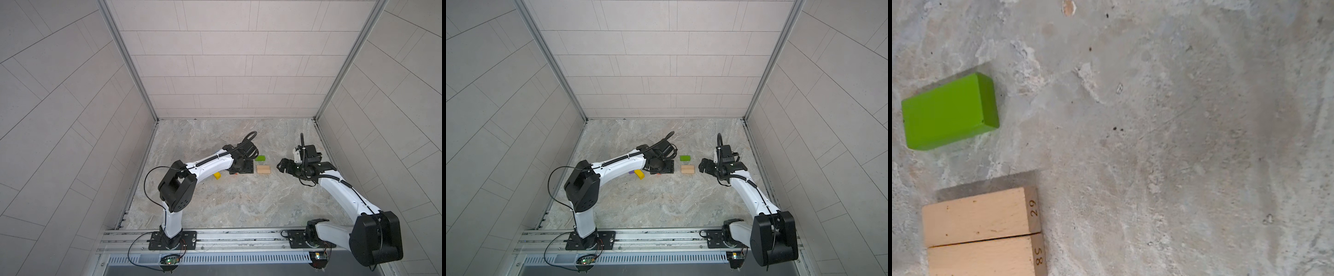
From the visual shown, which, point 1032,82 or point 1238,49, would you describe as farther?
point 1032,82

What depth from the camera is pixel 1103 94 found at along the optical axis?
0.655ft

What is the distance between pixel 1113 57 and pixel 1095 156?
50 millimetres

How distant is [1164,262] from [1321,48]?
115 mm

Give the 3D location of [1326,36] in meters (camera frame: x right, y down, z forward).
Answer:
(0.092, -0.039, 0.173)

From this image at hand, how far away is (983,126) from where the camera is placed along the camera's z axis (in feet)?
0.680

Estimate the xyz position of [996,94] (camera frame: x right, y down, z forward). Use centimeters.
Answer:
(-7.3, -2.3, 22.0)

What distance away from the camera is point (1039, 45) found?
8.47 inches

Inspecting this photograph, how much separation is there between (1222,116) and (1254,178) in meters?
0.032

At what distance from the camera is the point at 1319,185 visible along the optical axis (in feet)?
0.537

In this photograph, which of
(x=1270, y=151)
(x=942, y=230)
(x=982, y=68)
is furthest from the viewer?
(x=982, y=68)

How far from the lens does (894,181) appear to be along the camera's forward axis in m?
0.236

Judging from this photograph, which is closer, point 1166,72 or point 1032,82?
point 1166,72

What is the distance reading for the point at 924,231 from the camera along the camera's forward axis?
0.206 metres

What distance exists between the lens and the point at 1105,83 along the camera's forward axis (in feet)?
0.657

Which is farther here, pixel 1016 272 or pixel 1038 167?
pixel 1038 167

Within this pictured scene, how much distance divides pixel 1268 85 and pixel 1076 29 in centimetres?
10.4

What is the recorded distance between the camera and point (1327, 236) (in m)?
0.159

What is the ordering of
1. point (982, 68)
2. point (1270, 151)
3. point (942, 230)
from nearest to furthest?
point (1270, 151) → point (942, 230) → point (982, 68)

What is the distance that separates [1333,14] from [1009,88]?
166 millimetres

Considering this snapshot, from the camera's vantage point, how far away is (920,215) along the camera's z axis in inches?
8.90

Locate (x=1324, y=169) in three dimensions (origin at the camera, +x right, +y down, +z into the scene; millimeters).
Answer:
(93, 15, 164)

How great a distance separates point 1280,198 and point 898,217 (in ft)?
0.775
